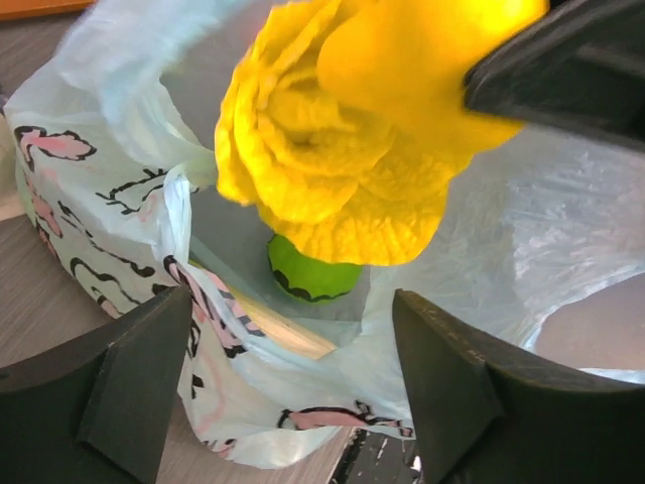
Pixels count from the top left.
> Verify: TCP axis passes within 1 centimeter of the yellow leafy vegetable.
(A) No
(B) Yes
(A) No
> Tell me the along-axis distance from the gripper's tips to the yellow leafy vegetable.
(A) 7.1 centimeters
(B) 3.9 centimeters
(A) 7.1 centimeters
